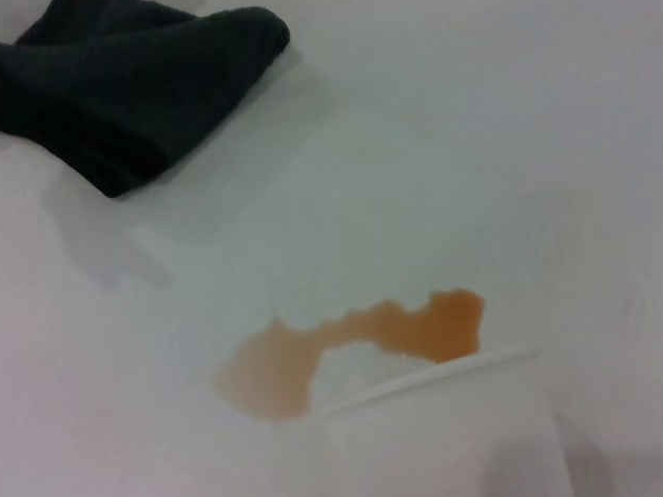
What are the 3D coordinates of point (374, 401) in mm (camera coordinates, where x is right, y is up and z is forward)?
(16, -56, 234)

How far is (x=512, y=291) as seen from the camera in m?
0.253

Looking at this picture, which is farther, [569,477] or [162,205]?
[162,205]

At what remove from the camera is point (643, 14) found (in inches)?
12.30

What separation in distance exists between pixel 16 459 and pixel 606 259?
235mm

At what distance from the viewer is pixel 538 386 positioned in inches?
9.30

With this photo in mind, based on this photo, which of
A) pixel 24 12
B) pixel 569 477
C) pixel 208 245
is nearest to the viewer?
pixel 569 477

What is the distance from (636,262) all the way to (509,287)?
0.175ft

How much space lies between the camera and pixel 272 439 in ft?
0.757

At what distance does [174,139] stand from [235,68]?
4.0 centimetres

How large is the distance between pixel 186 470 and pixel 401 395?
80 millimetres

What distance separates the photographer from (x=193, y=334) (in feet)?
0.807

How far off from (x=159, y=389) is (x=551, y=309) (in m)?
0.153

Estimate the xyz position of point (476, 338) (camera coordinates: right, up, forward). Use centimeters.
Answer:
(5.6, -3.5, 24.5)

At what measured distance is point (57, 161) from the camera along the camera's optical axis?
10.87 inches

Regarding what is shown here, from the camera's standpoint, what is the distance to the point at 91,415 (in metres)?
0.234

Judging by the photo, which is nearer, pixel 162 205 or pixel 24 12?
pixel 162 205

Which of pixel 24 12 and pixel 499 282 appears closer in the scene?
pixel 499 282

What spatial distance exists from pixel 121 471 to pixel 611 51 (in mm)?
279

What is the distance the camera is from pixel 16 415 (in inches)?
9.19

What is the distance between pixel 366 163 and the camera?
10.93 inches

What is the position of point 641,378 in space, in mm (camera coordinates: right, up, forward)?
(116, -49, 240)

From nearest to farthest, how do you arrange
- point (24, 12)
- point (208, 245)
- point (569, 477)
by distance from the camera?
1. point (569, 477)
2. point (208, 245)
3. point (24, 12)
